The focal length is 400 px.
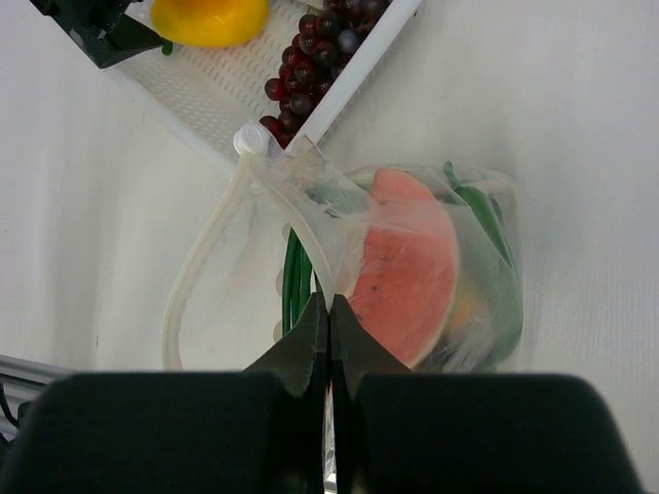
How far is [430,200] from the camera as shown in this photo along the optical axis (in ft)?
0.868

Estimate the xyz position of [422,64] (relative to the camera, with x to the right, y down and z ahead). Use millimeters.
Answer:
(82, -173, 371)

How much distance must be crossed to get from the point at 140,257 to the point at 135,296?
0.154 ft

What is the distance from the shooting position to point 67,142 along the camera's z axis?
525 mm

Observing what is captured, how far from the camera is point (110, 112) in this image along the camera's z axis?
1.642 feet

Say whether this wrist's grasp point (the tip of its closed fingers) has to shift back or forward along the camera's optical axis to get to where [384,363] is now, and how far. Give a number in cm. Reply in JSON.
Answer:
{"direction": "back", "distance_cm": 6.5}

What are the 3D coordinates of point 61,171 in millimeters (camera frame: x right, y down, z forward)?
(-360, -106, 527)

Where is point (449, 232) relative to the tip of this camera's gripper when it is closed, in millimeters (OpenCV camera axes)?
(74, -31, 104)

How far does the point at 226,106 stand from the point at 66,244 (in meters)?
0.288

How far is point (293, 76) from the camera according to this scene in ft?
1.168

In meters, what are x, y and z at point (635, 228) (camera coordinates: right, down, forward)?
(0.235, -0.017, 0.310)

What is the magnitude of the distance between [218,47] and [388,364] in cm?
45.9

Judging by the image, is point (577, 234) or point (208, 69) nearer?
point (577, 234)

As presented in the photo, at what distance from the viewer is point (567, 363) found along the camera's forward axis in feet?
1.060

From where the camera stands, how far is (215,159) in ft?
1.050

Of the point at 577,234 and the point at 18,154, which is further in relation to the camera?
the point at 18,154

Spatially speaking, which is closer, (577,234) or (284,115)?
(577,234)

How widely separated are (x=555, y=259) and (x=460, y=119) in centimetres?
14.5

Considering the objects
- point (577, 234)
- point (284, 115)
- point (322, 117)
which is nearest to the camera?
point (322, 117)

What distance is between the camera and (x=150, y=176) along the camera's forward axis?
1.559 ft

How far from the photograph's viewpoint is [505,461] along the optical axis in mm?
30

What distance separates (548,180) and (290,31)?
0.948 ft

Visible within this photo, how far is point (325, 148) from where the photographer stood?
1.313 ft

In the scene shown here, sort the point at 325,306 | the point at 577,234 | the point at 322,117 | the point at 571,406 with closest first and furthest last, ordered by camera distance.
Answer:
1. the point at 571,406
2. the point at 325,306
3. the point at 322,117
4. the point at 577,234

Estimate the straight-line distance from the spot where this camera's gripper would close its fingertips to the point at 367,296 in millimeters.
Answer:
92

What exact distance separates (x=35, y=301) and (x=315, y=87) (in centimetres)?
47.6

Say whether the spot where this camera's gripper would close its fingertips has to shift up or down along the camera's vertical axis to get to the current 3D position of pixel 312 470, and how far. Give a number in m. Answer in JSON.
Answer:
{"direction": "down", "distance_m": 0.019}
